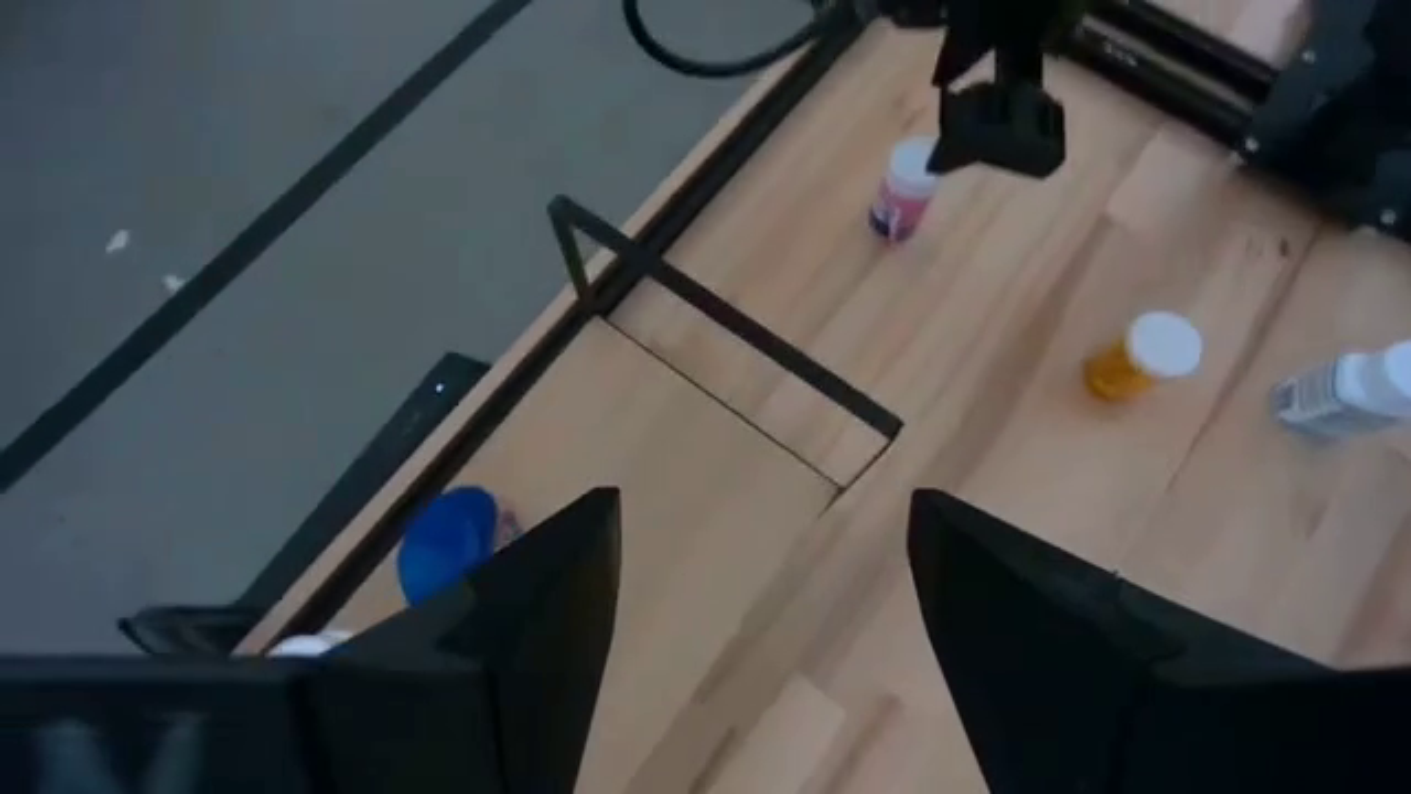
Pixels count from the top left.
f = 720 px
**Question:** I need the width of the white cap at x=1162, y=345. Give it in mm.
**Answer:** 48 millimetres wide.

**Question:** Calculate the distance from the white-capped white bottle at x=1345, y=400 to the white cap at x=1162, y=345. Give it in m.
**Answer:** Somewhere around 0.121 metres.

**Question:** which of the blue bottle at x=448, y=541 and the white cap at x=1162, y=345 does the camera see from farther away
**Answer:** The white cap, by depth.

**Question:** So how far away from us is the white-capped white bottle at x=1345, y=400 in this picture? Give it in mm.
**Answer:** Maybe 449 millimetres.

